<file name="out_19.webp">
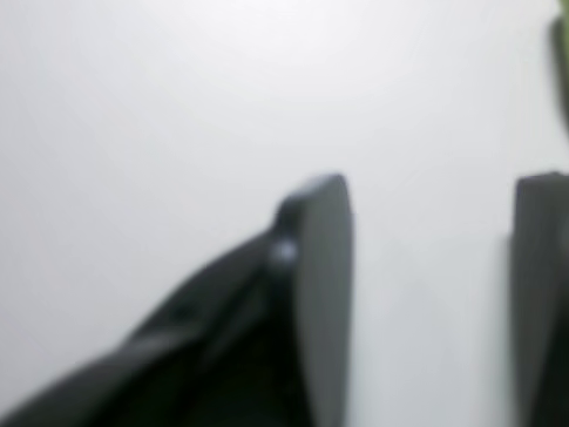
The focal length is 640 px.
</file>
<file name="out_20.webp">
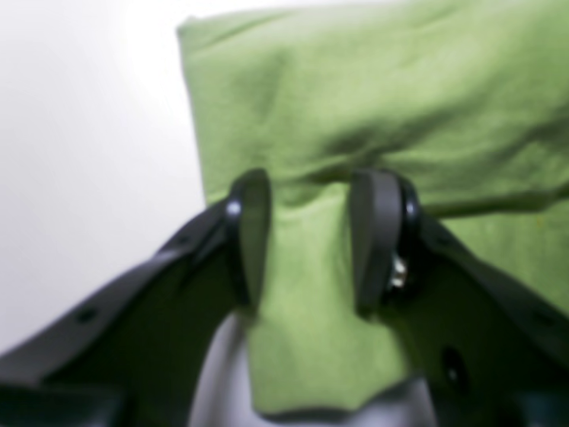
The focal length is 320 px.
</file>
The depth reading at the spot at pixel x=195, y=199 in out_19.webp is 13 cm.
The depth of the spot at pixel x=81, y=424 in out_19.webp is 7 cm.
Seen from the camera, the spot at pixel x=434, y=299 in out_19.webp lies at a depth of 12 cm.
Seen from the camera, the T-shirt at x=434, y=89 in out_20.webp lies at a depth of 11 cm.
